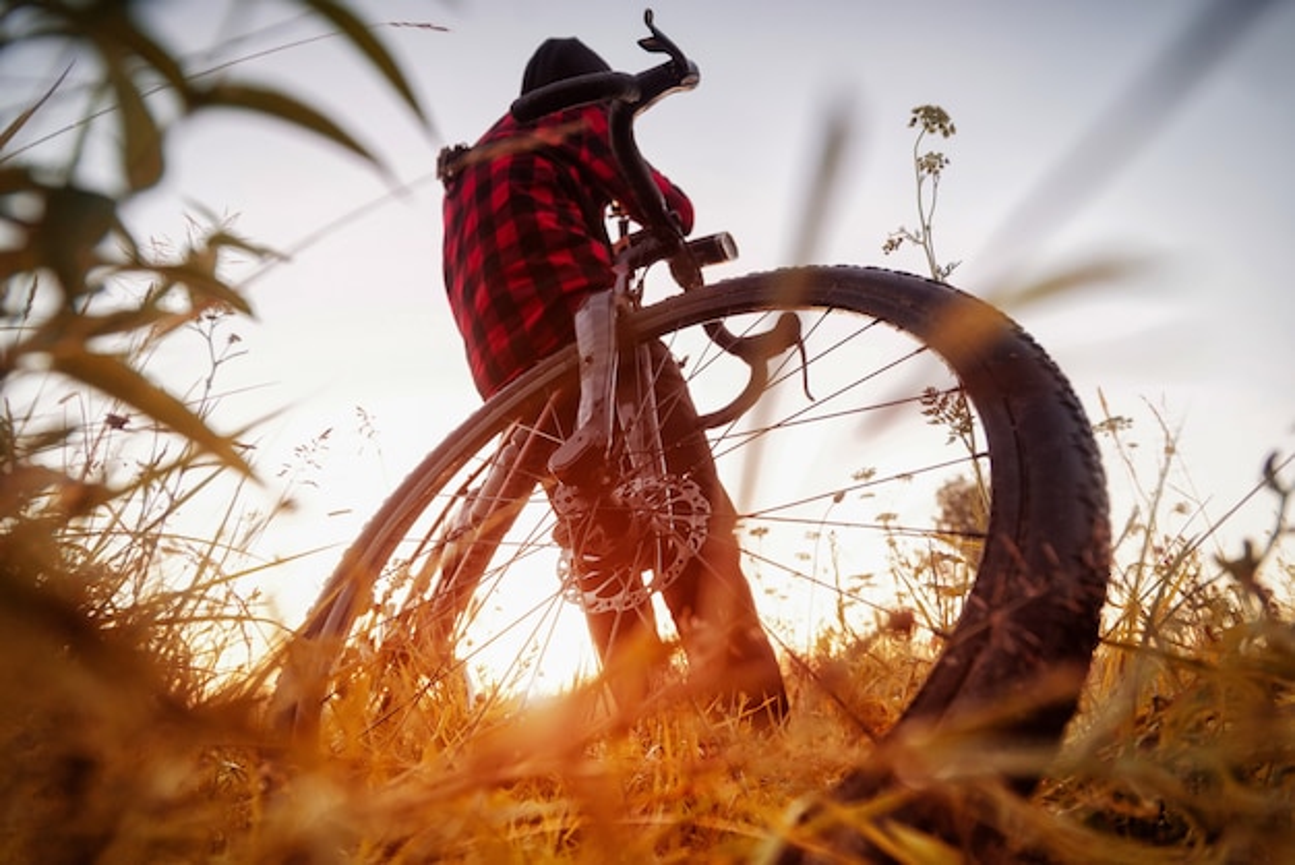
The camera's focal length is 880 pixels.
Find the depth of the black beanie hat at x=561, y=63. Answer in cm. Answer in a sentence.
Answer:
The black beanie hat at x=561, y=63 lies at roughly 221.6 centimeters from the camera.
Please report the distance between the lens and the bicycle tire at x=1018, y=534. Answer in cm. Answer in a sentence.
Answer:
The bicycle tire at x=1018, y=534 appears at a camera distance of 80.8 centimeters.
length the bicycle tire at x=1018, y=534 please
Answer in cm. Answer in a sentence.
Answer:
The physical length of the bicycle tire at x=1018, y=534 comes to roughly 72.8 centimeters.
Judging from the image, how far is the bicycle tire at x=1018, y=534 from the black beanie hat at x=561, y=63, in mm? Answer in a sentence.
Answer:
In the real scene, the bicycle tire at x=1018, y=534 and the black beanie hat at x=561, y=63 are separated by 1824 millimeters, point to point.
